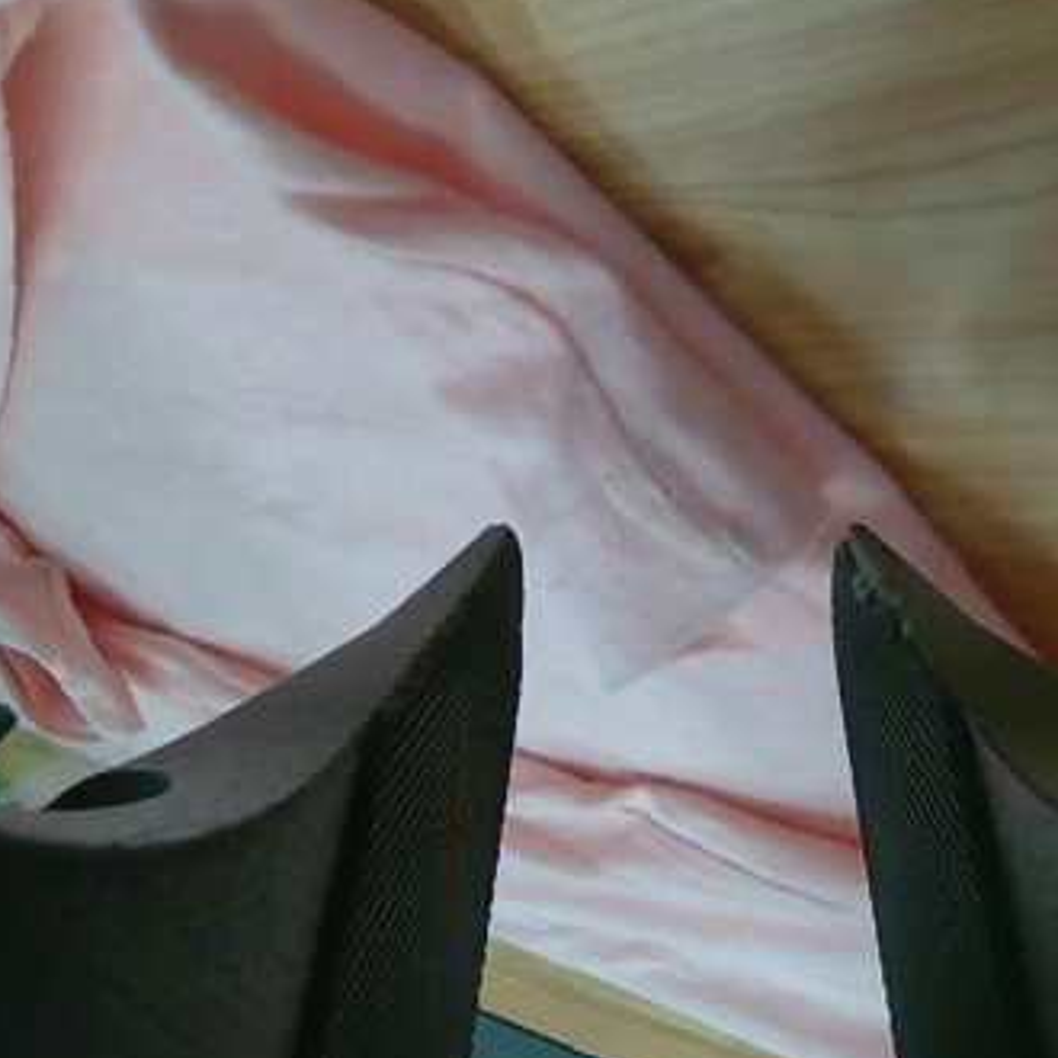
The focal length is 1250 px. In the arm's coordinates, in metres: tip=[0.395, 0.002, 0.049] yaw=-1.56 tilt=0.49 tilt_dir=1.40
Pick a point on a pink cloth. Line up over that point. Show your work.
Pink cloth: at (213, 306)
Where the gripper would land: (735, 466)
Offset right in the image ≈ -0.113 m
Offset up in the image ≈ -0.030 m (as if seen from straight overhead; perspective puts the point's pixel above the landing spot)
Image right, in the arm's axes = (cos(yaw), sin(yaw)) = (cos(-1.56), sin(-1.56)) = (0.011, -1.000)
Image up, in the arm's axes = (-sin(yaw), cos(yaw)) = (1.000, 0.011)
Move = offset right * image right + offset up * image up = -0.113 * (0.011, -1.000) + (-0.030) * (1.000, 0.011) = (-0.031, 0.113) m
Goal = tip + move = (0.395, 0.002) + (-0.031, 0.113) = (0.364, 0.115) m
Length of the move = sqrt((-0.031)^2 + 0.113^2) = 0.117 m
Already lined up (within 0.02 m)? 0.117 >= 0.02, so no
